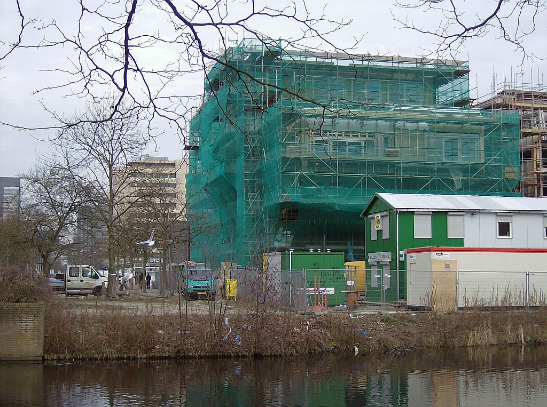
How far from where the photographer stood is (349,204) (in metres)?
46.8

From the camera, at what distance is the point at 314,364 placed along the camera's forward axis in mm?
19484

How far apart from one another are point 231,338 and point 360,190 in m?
28.2

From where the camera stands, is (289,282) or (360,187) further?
(360,187)

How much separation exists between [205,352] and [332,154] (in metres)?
27.2

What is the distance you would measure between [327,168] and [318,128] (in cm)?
4158

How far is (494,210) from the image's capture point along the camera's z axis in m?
34.0

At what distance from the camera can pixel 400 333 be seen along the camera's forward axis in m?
23.3

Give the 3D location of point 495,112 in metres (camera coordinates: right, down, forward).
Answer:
(16.28, -6.64, 49.94)

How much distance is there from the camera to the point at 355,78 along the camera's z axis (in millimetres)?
7906

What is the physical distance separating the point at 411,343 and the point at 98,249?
28.5 m

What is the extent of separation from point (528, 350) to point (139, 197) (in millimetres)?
19624

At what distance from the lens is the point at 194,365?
62.5 feet

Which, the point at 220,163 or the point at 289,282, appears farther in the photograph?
the point at 220,163

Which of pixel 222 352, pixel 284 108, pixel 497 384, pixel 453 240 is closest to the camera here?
pixel 284 108

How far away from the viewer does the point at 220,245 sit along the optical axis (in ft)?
169

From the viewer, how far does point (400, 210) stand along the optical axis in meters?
33.5

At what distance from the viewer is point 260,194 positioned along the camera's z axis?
162 feet

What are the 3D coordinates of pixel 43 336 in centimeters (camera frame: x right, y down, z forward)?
(-650, 377, 1928)

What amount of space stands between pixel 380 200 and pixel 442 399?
21773 millimetres

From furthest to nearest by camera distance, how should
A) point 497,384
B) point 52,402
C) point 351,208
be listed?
1. point 351,208
2. point 497,384
3. point 52,402

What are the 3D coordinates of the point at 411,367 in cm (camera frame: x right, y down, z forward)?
(384, 457, 1897)
